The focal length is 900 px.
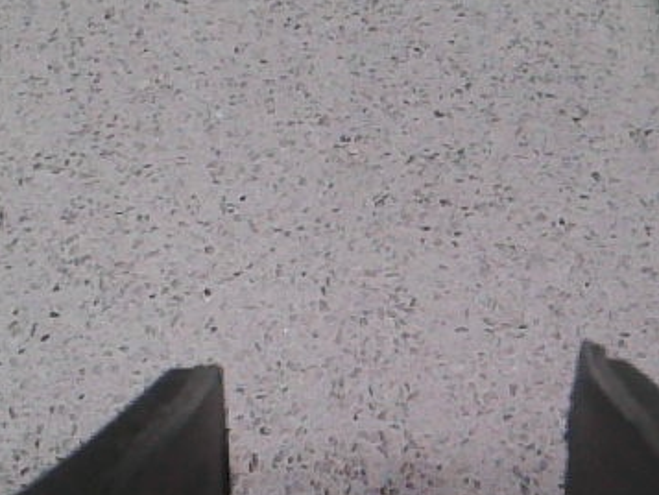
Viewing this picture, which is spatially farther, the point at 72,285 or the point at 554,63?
the point at 554,63

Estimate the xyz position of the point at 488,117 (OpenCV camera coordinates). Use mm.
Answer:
(51, -42, 285)

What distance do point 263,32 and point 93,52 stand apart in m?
0.055

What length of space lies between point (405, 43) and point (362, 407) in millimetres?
128

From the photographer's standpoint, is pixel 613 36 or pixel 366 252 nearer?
pixel 366 252

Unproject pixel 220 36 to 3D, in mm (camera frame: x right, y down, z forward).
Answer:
(-36, -71, 303)

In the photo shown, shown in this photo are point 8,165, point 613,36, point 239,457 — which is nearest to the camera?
point 239,457

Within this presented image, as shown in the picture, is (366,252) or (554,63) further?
(554,63)

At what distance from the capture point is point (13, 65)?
297 millimetres

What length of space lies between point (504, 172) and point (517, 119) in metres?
0.022

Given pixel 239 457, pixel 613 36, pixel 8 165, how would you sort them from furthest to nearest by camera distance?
pixel 613 36
pixel 8 165
pixel 239 457

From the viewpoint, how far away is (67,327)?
0.821ft

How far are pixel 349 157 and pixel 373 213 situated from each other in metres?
0.021

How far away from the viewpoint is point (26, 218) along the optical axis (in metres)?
0.268

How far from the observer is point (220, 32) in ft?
0.996

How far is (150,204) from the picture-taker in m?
0.269

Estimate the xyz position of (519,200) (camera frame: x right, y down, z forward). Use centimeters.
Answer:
(5.7, -1.4, 26.9)

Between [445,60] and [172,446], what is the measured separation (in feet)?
0.730

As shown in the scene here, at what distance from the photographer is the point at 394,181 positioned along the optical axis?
27.2cm

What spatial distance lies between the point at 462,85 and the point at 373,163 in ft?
0.141

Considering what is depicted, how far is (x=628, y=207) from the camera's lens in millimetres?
267

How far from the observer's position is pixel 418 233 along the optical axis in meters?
0.263

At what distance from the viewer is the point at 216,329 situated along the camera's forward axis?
0.817 ft
